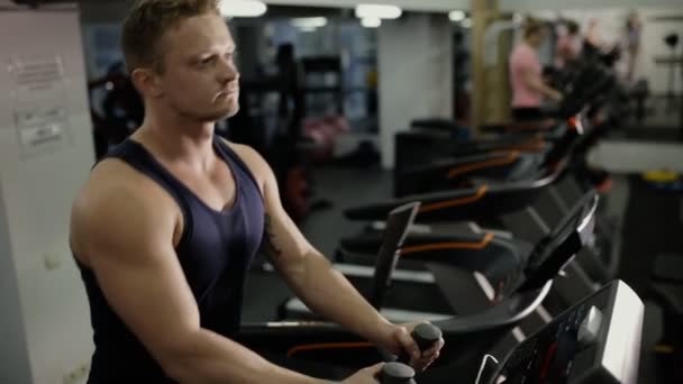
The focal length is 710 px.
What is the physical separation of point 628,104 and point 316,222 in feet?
12.8

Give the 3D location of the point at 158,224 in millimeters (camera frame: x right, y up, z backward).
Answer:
(-329, -58, -1279)

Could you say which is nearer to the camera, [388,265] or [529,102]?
[388,265]

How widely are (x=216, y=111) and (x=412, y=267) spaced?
2161 mm

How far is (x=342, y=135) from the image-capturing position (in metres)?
7.67

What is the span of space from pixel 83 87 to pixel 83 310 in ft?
2.40

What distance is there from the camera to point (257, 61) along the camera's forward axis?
918 centimetres

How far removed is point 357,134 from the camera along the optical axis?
7883mm

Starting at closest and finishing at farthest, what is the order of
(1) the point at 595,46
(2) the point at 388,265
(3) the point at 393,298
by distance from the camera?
(2) the point at 388,265, (3) the point at 393,298, (1) the point at 595,46

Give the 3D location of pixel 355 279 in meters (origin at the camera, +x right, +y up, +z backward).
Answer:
(0.06, -0.38, -3.14)

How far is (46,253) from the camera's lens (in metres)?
2.14

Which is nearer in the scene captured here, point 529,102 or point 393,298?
point 393,298

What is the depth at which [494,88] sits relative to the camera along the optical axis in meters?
6.27

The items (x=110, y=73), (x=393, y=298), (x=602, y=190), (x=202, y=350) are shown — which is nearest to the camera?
(x=202, y=350)

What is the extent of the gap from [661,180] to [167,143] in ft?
18.9

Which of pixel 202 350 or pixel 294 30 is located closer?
pixel 202 350

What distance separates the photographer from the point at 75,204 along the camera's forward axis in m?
1.33

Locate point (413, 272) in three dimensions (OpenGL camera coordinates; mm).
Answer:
(343, -380, -3365)

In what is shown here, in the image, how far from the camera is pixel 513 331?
2686mm

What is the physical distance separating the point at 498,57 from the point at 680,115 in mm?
2398

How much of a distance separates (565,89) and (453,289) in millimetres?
2740

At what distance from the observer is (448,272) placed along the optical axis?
9.27 feet

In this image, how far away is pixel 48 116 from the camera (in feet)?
7.09
